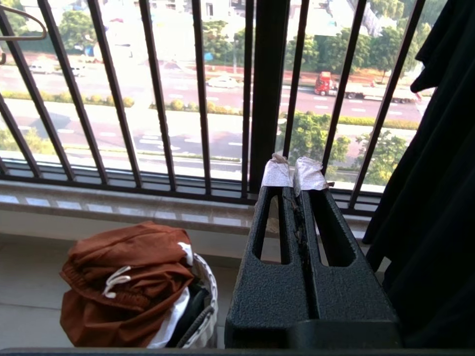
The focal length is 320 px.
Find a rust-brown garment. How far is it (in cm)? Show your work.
Location: (103, 322)
Edges: (69, 284), (188, 284)
Size in the image = 188 - 69 = 119 px
Actual size ≈ 26.5 cm
Distance = focal length * actual size / size in the image = 320 * 26.5 / 119 = 71.3 cm
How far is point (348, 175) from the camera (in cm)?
112.0
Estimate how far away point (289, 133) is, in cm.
99.1
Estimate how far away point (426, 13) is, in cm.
73.5
